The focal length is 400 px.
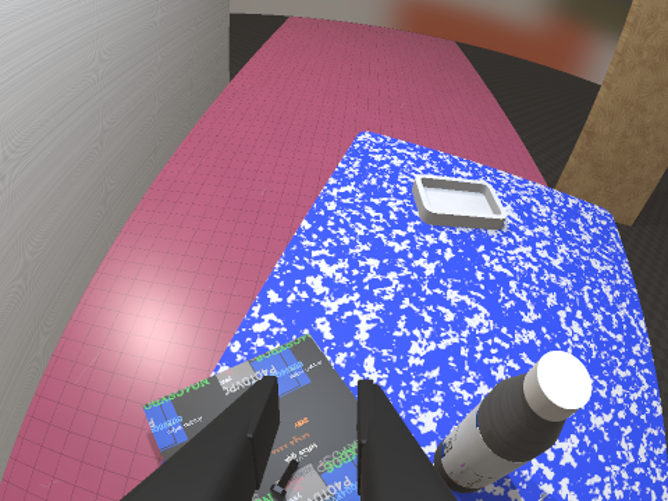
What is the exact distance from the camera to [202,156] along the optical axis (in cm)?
46.0

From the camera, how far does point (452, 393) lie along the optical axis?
273mm

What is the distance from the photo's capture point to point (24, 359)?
16.80 inches

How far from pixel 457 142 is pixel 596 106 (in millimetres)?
1284

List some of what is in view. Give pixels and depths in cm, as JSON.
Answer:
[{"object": "bottle", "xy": [514, 423], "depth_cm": 15.9}, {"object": "tray", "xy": [458, 201], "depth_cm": 44.0}, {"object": "bolt", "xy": [284, 479], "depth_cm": 19.1}, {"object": "book", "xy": [302, 427], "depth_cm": 22.0}]

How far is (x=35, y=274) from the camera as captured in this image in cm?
45.1

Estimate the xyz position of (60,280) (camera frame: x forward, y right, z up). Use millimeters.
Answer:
(514, -419, -46)

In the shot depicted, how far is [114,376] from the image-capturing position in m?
0.253

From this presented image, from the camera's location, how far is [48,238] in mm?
473

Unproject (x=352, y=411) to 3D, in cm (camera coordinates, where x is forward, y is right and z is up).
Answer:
(23.1, 1.1, -9.8)

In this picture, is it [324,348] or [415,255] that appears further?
[415,255]

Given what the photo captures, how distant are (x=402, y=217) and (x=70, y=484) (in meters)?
0.379

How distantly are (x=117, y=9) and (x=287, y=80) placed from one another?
32.9 centimetres

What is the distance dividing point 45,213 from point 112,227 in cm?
20.3

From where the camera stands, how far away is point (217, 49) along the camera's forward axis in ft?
3.436

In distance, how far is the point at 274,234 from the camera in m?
0.376

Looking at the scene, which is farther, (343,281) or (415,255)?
(415,255)

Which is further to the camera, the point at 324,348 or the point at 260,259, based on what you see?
the point at 260,259
